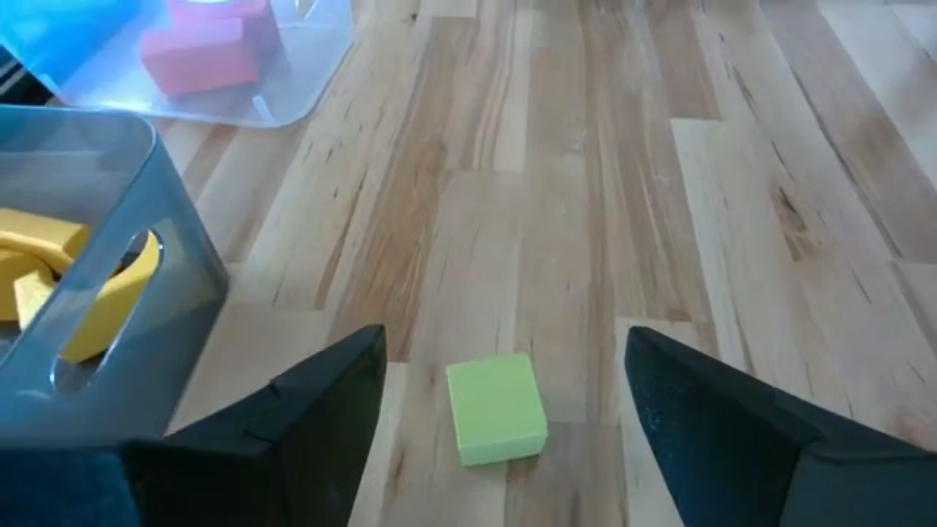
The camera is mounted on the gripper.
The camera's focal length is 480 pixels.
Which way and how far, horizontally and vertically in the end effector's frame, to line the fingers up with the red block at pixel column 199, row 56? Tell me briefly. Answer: Shift 17.4 cm to the left and 7.8 cm up.
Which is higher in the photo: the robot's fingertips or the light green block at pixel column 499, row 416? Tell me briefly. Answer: In the photo, the robot's fingertips appear higher than the light green block at pixel column 499, row 416.
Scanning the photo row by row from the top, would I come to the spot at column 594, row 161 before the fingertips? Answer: Yes.
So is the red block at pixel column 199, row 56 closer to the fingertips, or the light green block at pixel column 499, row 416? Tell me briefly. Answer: Looks like the light green block.
